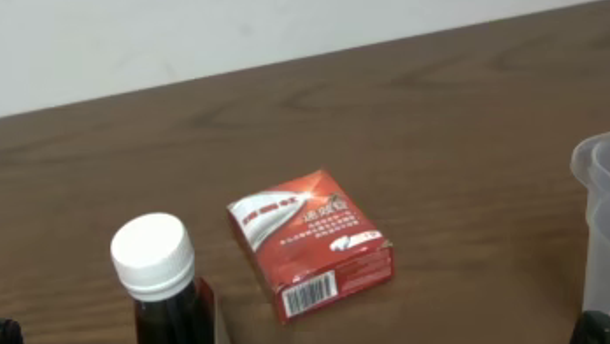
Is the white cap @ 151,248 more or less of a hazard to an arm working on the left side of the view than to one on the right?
More
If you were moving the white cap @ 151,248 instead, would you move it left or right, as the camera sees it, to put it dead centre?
Right
